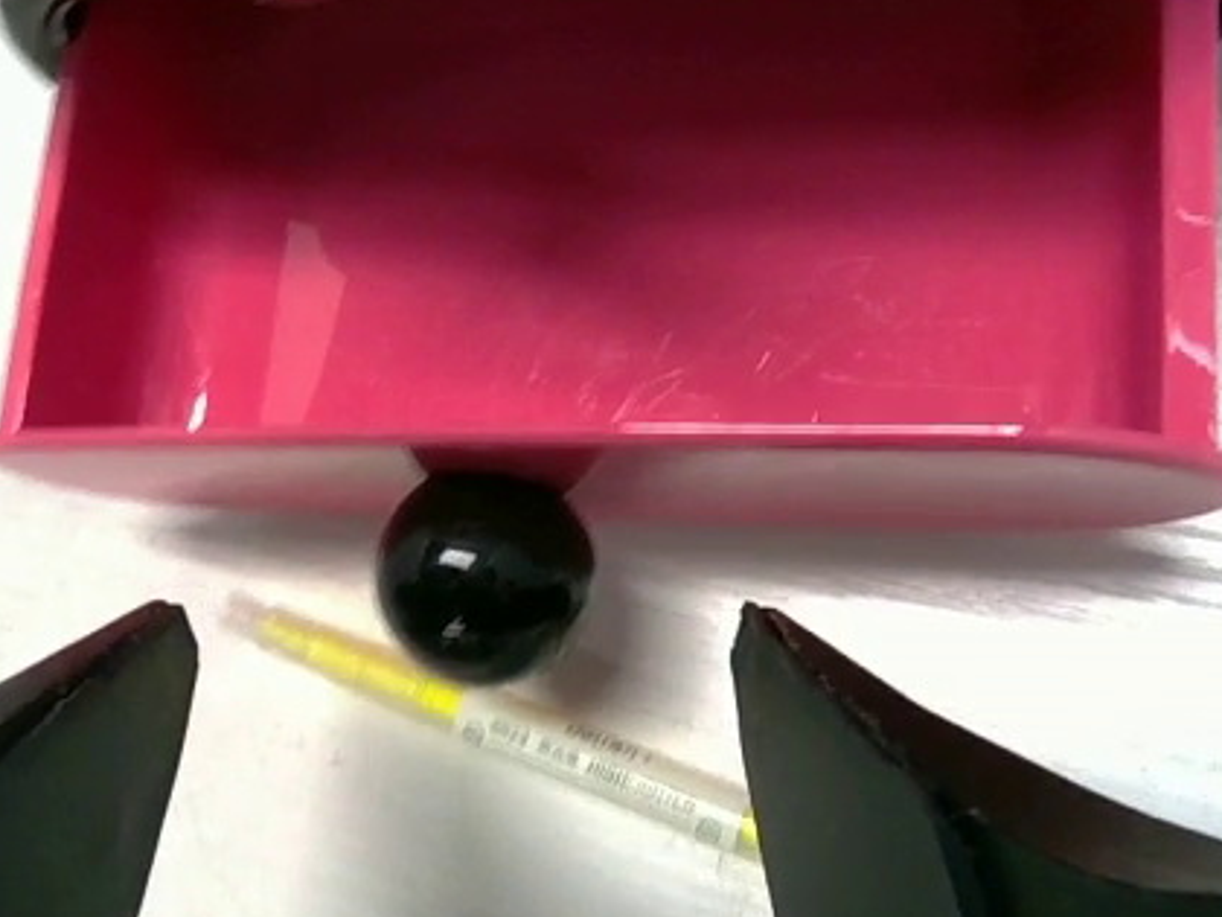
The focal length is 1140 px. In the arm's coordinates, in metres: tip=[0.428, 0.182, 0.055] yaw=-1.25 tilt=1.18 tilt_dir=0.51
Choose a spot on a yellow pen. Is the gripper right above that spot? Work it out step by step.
Yellow pen: pixel (504, 726)
Going straight down, the gripper lands at: (462, 636)
Error right in the image ≈ -0.012 m (measured parallel to the ground, though from here the point appears right of the landing spot)
Error up in the image ≈ -0.009 m
Image right, in the arm's axes = (cos(yaw), sin(yaw)) = (cos(-1.25), sin(-1.25)) = (0.315, -0.949)
Image up, in the arm's axes = (-sin(yaw), cos(yaw)) = (0.949, 0.315)
Move = error right · image right + error up · image up = -0.012 · (0.315, -0.949) + (-0.009) · (0.949, 0.315) = (-0.012, 0.009) m
New position = tip + move = (0.428, 0.182) + (-0.012, 0.009) = (0.416, 0.191) m
Length of the move = √((-0.012)² + 0.009²) = 0.015 m
Lined up (within 0.02 m)? 0.015 < 0.02, so yes
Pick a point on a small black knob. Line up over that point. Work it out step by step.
Small black knob: pixel (487, 557)
Going straight down, the gripper lands at: (462, 636)
Error right in the image ≈ 0.005 m
Error up in the image ≈ 0.010 m
Image right, in the arm's axes = (cos(yaw), sin(yaw)) = (cos(-1.25), sin(-1.25)) = (0.315, -0.949)
Image up, in the arm's axes = (-sin(yaw), cos(yaw)) = (0.949, 0.315)
Move = error right · image right + error up · image up = 0.005 · (0.315, -0.949) + 0.010 · (0.949, 0.315) = (0.011, -0.002) m
New position = tip + move = (0.428, 0.182) + (0.011, -0.002) = (0.439, 0.180) m
Length of the move = √(0.011² + (-0.002)²) = 0.011 m
Lined up to begin with (within 0.02 m)? 0.011 < 0.02, so yes
